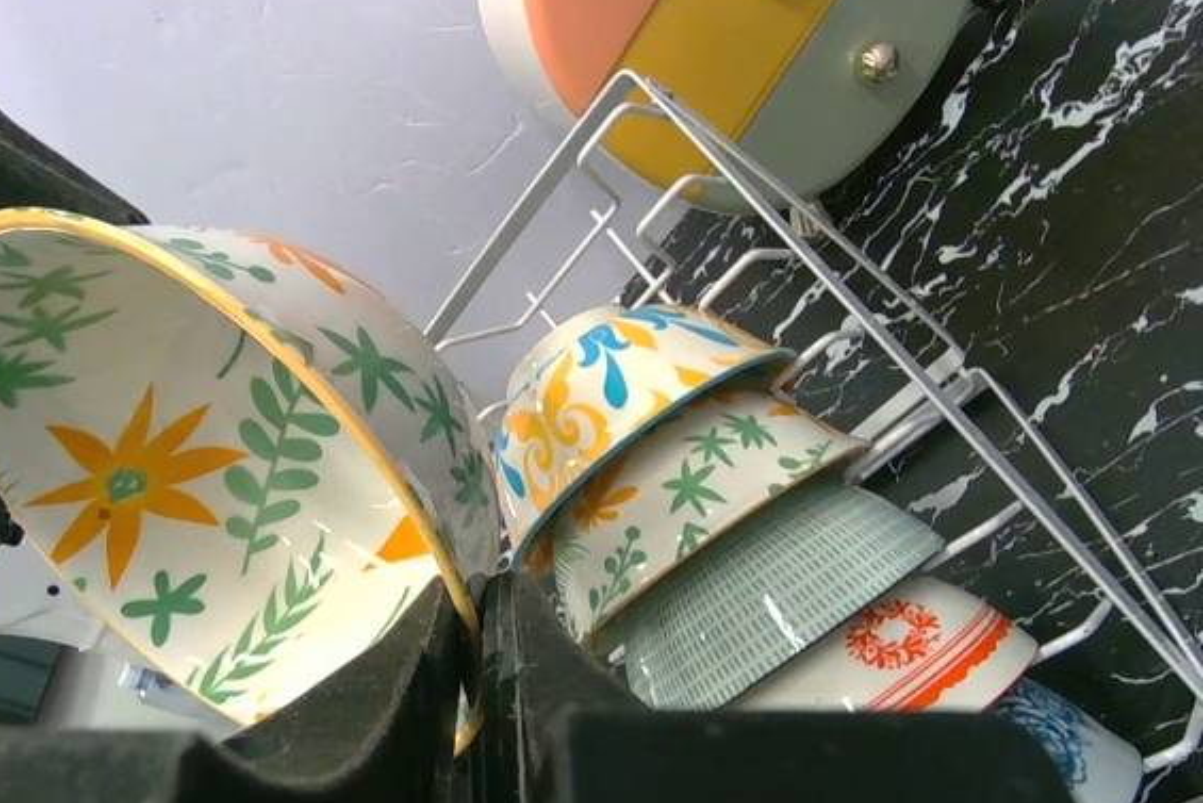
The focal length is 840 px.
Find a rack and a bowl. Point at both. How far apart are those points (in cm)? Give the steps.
Rack: pixel (1125, 599), depth ≈ 24.8 cm
Bowl: pixel (742, 446), depth ≈ 23.7 cm
Offset across the image ≈ 12.7 cm
Depth offset = 24.8 − 23.7 = 1.1 cm
Distance = √(offset across the image² + depth offset²) = √(12.7² + 1.1²) = 12.7 cm
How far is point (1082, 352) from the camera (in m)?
0.34
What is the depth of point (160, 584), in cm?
19.5
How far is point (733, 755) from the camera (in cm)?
3.3
